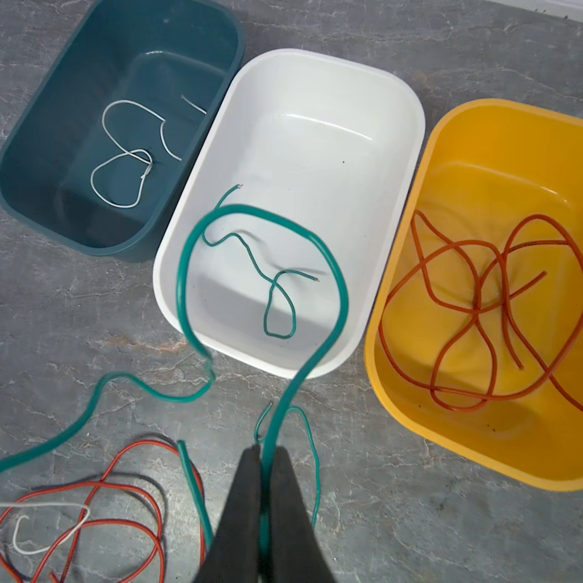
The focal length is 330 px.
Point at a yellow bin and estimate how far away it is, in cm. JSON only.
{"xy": [514, 161], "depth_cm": 28.6}
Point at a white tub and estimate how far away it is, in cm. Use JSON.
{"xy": [316, 134], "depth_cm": 32.8}
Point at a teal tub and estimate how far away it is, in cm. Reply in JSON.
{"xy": [151, 53], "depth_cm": 36.7}
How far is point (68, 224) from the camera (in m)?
0.334
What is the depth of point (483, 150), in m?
0.289
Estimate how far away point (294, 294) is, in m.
0.300
